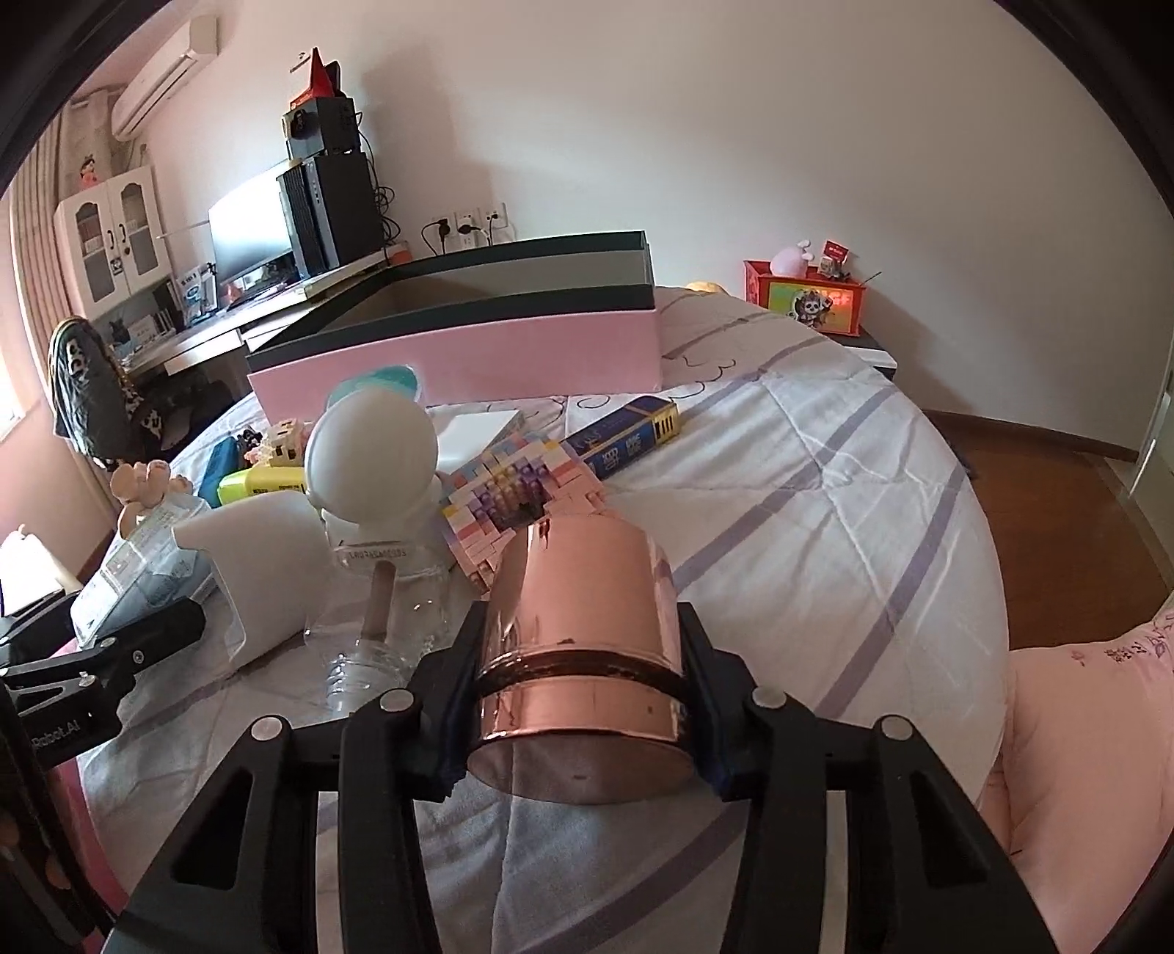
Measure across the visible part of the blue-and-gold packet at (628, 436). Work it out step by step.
Real size ≈ 2.3 cm
Opposite edges: (614, 411), (640, 458)
Size in pixels = √((640 − 614)² + (458 − 411)²) = 54 px
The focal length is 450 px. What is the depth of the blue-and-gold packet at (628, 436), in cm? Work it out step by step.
Depth = focal length × real size / size in pixels = 450 × 2.3 / 54 = 19.2 cm
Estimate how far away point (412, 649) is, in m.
0.124
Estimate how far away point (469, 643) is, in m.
0.088
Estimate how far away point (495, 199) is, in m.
1.133
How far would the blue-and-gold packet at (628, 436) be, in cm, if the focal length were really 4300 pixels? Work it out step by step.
Depth = focal length × real size / size in pixels = 4300 × 2.3 / 54 = 183.1 cm
